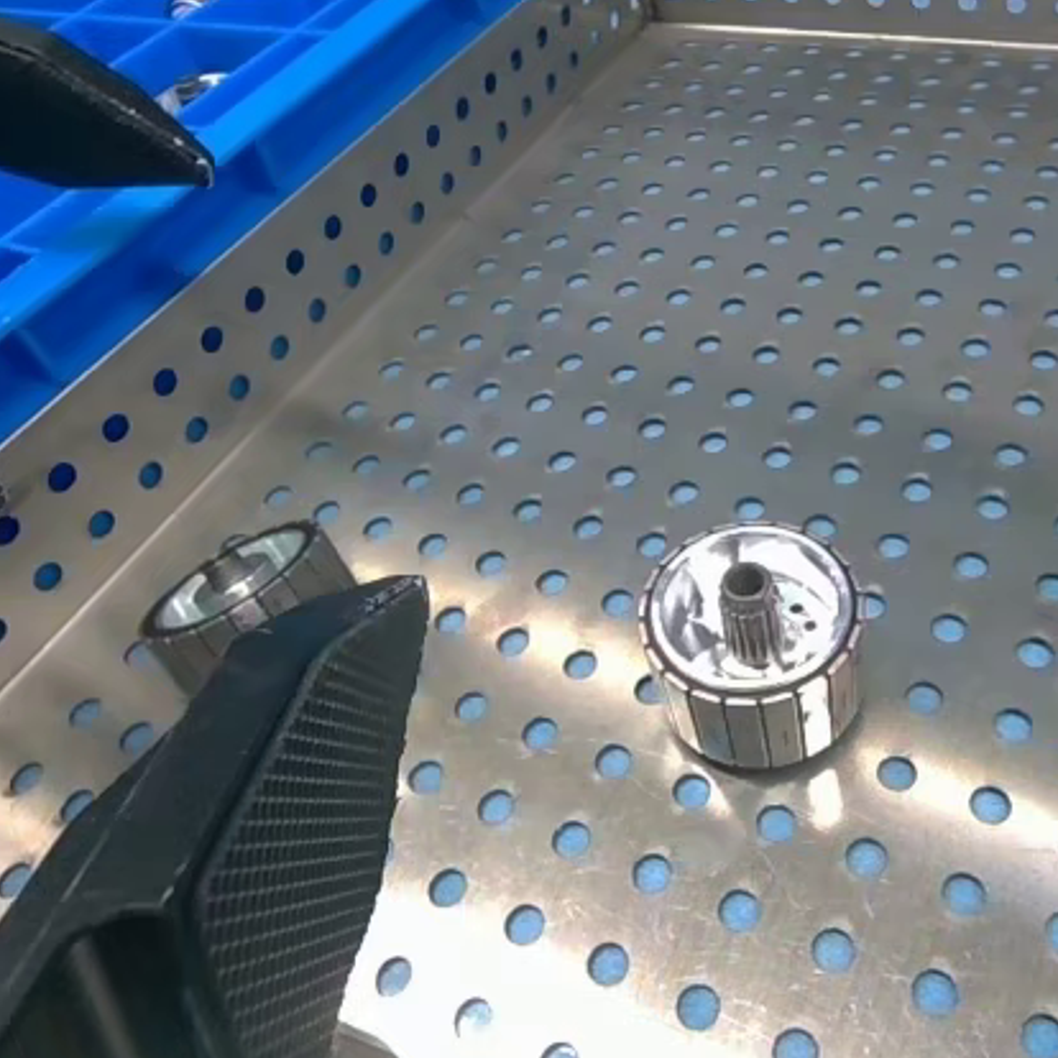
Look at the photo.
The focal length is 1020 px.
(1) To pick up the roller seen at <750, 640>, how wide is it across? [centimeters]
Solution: 3.7 centimeters
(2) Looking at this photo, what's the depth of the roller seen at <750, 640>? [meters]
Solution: 0.174 meters
